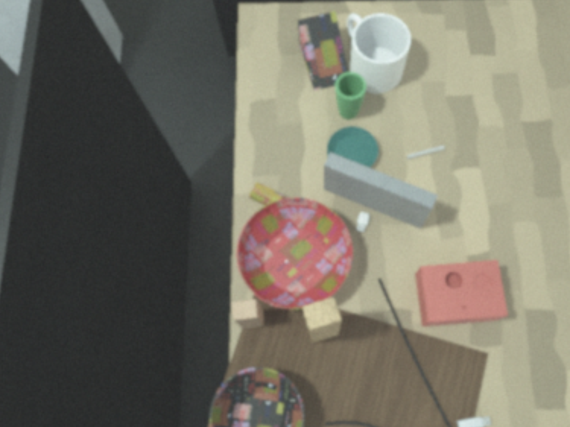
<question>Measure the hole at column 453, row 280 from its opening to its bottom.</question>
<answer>15 mm</answer>
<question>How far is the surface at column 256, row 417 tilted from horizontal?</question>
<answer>0 degrees</answer>
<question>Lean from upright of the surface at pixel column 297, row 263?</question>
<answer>90 degrees</answer>
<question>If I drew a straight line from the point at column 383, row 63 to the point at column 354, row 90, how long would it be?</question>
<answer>67 mm</answer>
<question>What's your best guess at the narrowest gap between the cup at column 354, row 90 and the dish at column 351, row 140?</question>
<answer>18 mm</answer>
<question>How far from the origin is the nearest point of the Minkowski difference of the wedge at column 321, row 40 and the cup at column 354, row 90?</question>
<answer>36 mm</answer>
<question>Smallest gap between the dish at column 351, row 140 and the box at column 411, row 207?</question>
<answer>14 mm</answer>
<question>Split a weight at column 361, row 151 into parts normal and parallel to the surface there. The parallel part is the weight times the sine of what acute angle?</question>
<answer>1 degree</answer>
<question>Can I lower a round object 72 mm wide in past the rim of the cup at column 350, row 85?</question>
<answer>nope</answer>
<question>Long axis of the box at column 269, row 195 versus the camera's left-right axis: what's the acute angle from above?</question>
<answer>28 degrees</answer>
